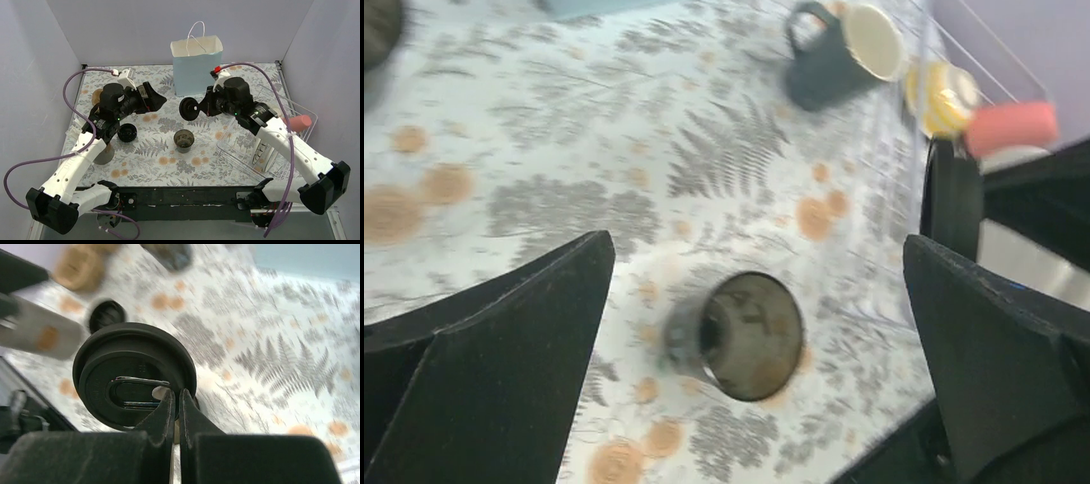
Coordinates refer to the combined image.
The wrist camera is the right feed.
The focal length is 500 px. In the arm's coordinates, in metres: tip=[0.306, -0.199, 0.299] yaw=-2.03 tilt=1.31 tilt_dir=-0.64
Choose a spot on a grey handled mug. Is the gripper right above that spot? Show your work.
Grey handled mug: pixel (841, 55)
Spot straight below the gripper: (544, 324)
Offset right in the picture ≈ 0.199 m
Offset up in the picture ≈ 0.250 m
Picture right, in the arm's axes = (cos(yaw), sin(yaw)) = (cos(-2.03), sin(-2.03)) = (-0.443, -0.896)
Picture up, in the arm's axes = (-sin(yaw), cos(yaw)) = (0.896, -0.443)
Move = offset right * picture right + offset up * picture up = 0.199 * (-0.443, -0.896) + 0.250 * (0.896, -0.443) = (0.136, -0.289) m
Target = tip + move = (0.306, -0.199) + (0.136, -0.289) = (0.442, -0.488) m
Length of the move = sqrt(0.136^2 + (-0.289)^2) = 0.319 m
Lined up (within 0.02 m)? 0.319 >= 0.02, so no
